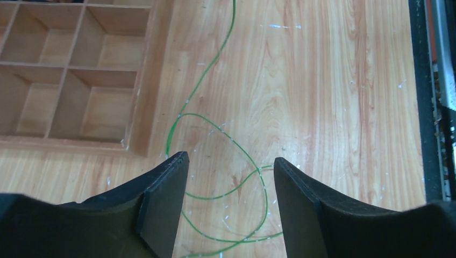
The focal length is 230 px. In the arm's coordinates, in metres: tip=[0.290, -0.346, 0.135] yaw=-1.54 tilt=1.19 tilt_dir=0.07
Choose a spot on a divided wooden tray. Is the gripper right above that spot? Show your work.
Divided wooden tray: at (83, 49)
Spot straight below the gripper: (241, 180)
Gap right in the picture ~ -0.191 m
Gap up in the picture ~ 0.148 m
Picture right, in the arm's axes = (cos(yaw), sin(yaw)) = (cos(-1.54), sin(-1.54)) = (0.031, -1.000)
Picture up, in the arm's axes = (-sin(yaw), cos(yaw)) = (1.000, 0.031)
Move = gap right * picture right + gap up * picture up = -0.191 * (0.031, -1.000) + 0.148 * (1.000, 0.031) = (0.142, 0.196) m
Target = tip + move = (0.290, -0.346) + (0.142, 0.196) = (0.432, -0.150) m
Length of the move = sqrt(0.142**2 + 0.196**2) = 0.242 m
Lined up (within 0.02 m)? 0.242 >= 0.02, so no
